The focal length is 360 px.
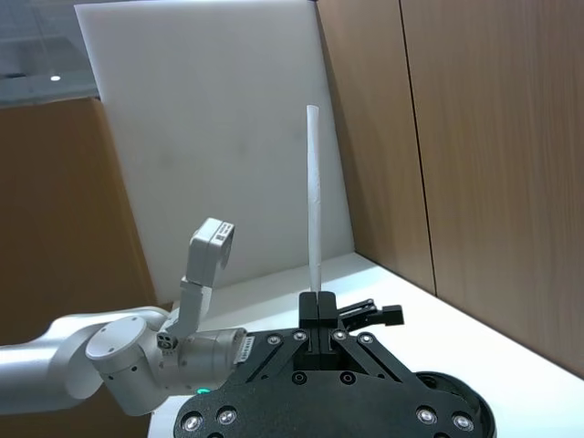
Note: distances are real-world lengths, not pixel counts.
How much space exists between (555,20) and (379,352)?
0.390 metres

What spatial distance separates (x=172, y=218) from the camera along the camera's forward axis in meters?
0.866

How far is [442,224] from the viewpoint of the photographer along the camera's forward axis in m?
0.605

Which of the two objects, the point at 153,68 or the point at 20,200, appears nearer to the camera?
the point at 20,200

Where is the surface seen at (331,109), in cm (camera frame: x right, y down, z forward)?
(9.6, -27.9, 90.8)

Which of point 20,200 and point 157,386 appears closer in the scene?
point 157,386

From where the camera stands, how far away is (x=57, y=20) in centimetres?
361.1

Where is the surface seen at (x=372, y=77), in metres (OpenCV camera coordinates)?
(0.153, -0.276, 0.694)

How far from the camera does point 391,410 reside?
9.9cm

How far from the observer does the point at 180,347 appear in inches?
12.80

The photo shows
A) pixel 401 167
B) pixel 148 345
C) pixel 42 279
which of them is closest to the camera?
pixel 148 345

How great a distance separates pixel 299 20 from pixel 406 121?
0.415 meters

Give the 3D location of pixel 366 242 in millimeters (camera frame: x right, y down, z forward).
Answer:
(186, 60, 923)

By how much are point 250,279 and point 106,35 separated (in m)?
0.650

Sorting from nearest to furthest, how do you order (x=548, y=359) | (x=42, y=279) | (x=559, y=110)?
1. (x=559, y=110)
2. (x=548, y=359)
3. (x=42, y=279)

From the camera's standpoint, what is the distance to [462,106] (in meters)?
0.491

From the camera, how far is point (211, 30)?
804 mm

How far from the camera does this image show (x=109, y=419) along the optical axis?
2.681ft

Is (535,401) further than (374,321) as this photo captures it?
Yes

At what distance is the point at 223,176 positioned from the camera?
0.875 m

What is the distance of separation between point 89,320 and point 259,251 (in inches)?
22.21

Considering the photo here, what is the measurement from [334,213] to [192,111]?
0.438 m

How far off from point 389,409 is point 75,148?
2.663 ft
